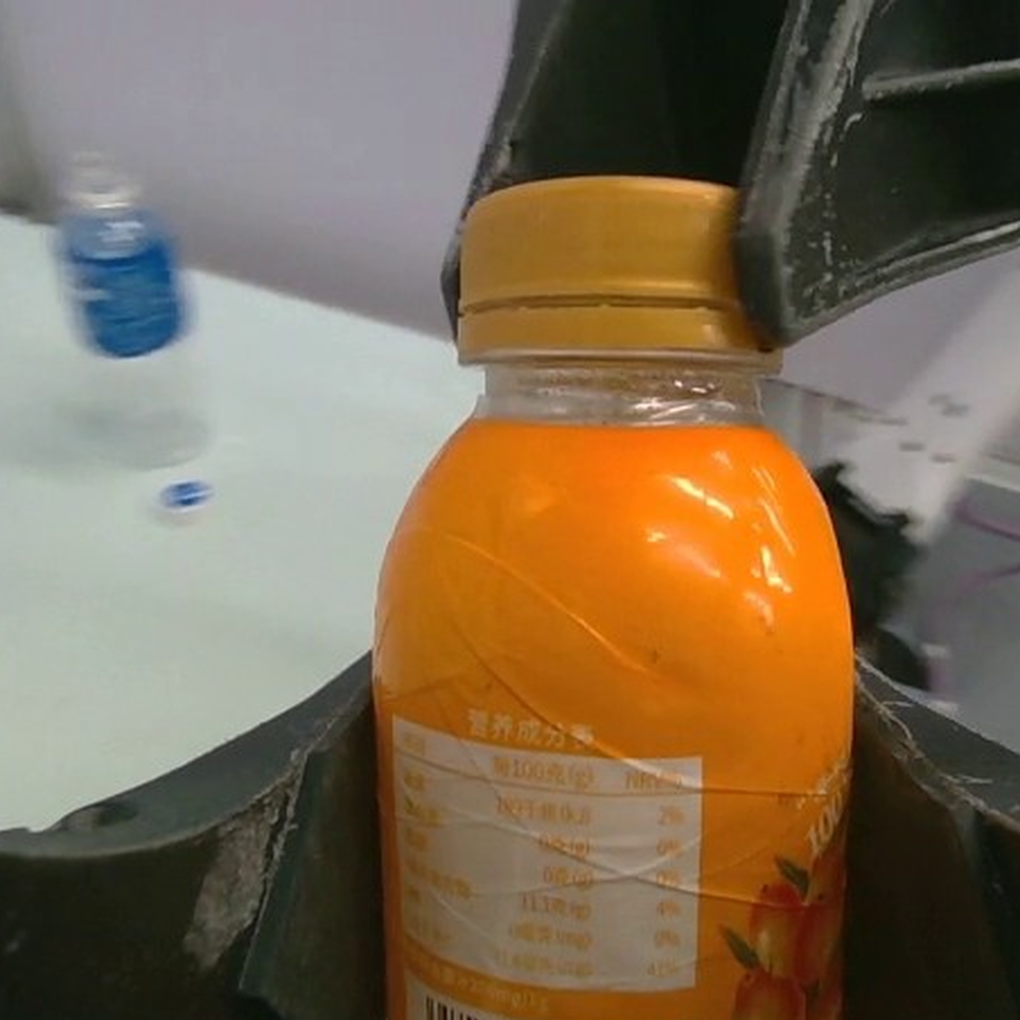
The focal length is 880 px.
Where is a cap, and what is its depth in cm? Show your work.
Position in the image: (599, 267)
Opposite edges: (462, 268), (732, 272)
Span in pixels = √((732 − 462)² + (272 − 268)²) = 270 px
True span ≈ 3.1 cm
Distance from the camera = focal length × true span ÷ span in pixels = 880 × 3.1 ÷ 270 = 10.1 cm
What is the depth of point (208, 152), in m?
0.765
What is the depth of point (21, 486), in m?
0.573
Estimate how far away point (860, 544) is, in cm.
48.2
